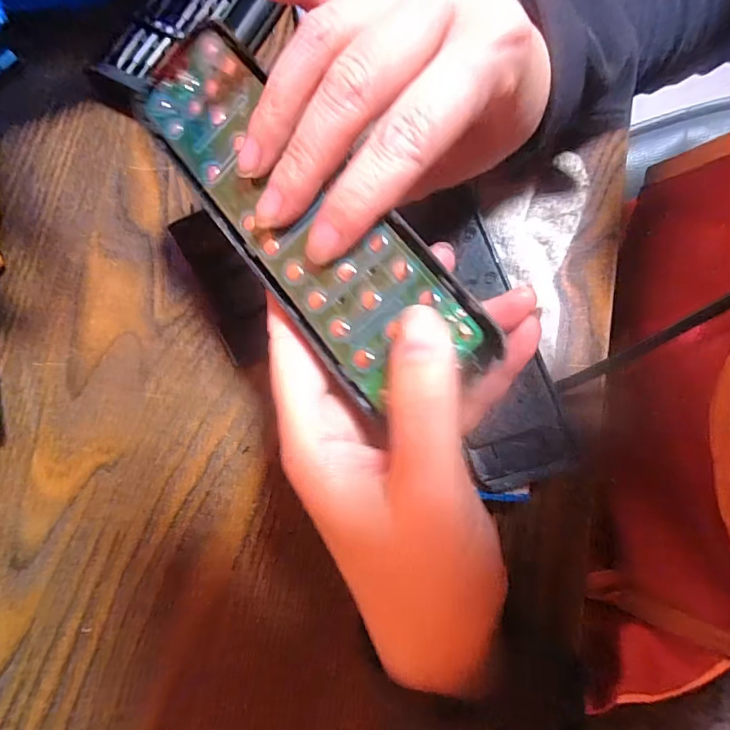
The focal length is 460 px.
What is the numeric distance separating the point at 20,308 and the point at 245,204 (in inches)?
5.60

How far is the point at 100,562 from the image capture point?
194 millimetres

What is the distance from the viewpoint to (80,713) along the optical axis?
18.0cm

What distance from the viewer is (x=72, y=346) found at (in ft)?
0.70

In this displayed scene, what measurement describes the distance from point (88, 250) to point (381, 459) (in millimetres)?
187

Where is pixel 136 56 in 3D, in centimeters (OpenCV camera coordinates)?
(-11.5, -15.4, 23.3)

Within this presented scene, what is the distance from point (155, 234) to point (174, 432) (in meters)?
0.10

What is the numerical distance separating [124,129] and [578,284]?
245mm

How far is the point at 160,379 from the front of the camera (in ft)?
0.70

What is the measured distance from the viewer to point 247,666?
19.1cm

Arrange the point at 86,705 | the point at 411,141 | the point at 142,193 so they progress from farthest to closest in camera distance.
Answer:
1. the point at 142,193
2. the point at 86,705
3. the point at 411,141

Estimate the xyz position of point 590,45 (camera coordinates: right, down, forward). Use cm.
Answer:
(8.0, -11.3, 17.2)

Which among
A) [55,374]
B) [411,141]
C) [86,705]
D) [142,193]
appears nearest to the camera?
[411,141]

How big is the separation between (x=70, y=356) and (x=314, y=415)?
146mm

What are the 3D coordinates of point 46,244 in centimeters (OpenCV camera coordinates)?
(-15.7, -5.9, 22.4)

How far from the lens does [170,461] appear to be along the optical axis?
0.21 m

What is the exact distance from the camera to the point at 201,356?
217mm

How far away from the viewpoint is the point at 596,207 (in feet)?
0.81

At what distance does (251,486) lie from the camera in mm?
205

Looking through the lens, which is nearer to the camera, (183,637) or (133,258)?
(183,637)

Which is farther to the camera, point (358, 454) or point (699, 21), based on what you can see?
point (699, 21)

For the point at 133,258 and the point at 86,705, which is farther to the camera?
the point at 133,258

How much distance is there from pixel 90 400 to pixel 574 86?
9.37 inches
